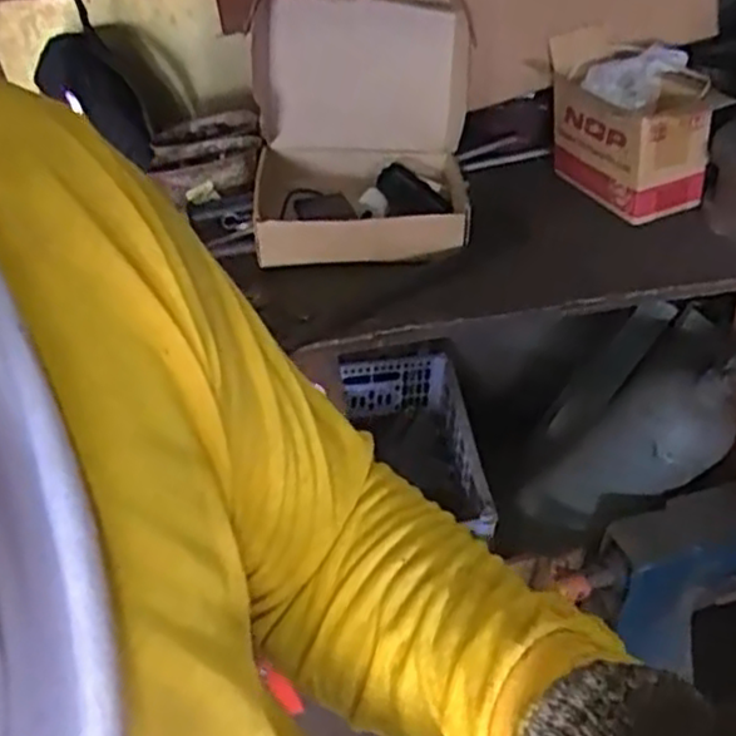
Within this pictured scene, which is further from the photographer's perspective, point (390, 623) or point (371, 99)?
point (371, 99)

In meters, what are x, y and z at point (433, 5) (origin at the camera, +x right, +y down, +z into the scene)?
(0.082, -0.457, 1.054)

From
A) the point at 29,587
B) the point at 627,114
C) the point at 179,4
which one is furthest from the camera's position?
the point at 179,4

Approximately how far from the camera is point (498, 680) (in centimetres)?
27.3

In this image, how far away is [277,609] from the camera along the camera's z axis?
355 mm

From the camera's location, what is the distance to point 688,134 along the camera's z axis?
1011 mm

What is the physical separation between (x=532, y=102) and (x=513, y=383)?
60.2 centimetres

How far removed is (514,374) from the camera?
1682 mm

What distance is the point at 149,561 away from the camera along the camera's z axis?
219 mm

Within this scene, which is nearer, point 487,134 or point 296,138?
point 296,138

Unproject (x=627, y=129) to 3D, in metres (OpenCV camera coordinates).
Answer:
(0.324, -0.297, 1.039)

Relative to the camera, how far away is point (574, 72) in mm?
1182

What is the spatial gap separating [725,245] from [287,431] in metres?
0.881

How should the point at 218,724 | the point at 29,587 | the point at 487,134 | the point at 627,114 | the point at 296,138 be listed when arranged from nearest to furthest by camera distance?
the point at 29,587 → the point at 218,724 → the point at 627,114 → the point at 296,138 → the point at 487,134

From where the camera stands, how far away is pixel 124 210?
24.2 centimetres

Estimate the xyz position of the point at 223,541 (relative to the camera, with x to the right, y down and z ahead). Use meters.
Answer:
(-0.044, 0.053, 0.256)

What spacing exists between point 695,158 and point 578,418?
562mm

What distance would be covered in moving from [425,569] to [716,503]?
3.189ft

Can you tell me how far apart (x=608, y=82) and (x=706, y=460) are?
0.535m

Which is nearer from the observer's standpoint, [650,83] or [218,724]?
[218,724]

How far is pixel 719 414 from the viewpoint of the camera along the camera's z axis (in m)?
1.115

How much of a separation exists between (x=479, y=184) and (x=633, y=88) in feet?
0.870

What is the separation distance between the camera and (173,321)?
24.6cm
